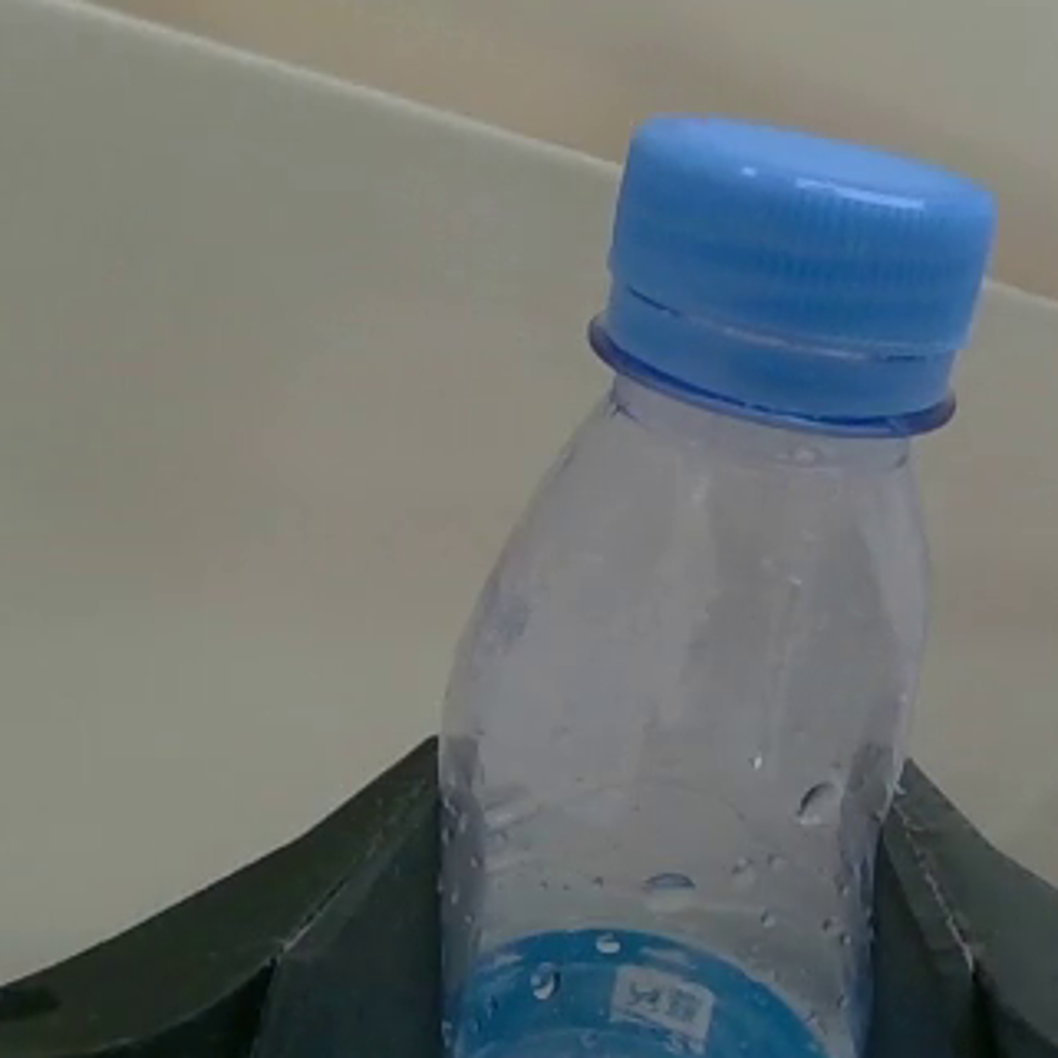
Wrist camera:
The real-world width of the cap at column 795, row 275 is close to 32 mm.
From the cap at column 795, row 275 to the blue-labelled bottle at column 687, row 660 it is 33 mm.
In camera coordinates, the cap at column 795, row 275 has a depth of 103 mm.
